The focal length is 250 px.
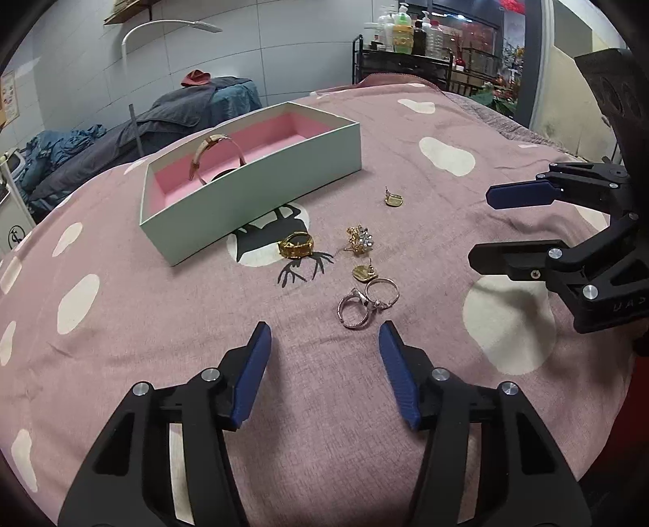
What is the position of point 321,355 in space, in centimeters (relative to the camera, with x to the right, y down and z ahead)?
(-0.1, 4.6, 11.6)

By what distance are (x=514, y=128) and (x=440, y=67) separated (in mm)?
489

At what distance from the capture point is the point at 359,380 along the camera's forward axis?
104 mm

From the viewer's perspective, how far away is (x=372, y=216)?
0.180 metres

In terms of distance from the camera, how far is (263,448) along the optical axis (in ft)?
0.272

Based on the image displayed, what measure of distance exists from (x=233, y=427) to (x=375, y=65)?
97.6cm

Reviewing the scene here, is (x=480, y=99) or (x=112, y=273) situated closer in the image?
(x=112, y=273)

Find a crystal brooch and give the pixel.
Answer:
[360,239]

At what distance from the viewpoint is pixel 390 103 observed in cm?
34.4

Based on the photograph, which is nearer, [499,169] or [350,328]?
[350,328]

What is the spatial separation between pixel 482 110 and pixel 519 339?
562 millimetres

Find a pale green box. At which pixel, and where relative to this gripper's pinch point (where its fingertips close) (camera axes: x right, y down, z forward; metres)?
[260,195], offset (-0.050, -0.087, 0.056)

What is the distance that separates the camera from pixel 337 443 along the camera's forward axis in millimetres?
83

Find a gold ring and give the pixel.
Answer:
[296, 245]

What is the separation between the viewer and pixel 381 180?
210 millimetres

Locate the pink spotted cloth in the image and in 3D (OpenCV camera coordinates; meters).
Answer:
[122, 333], at (-0.140, 0.049, 0.126)

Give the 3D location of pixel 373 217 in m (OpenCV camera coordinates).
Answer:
(0.036, -0.032, 0.179)

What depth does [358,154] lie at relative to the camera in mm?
213

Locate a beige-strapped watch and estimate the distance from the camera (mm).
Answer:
(211, 156), 268 mm

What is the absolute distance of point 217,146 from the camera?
26.5 centimetres

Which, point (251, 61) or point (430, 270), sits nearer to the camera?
point (430, 270)

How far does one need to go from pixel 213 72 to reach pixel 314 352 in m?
1.551
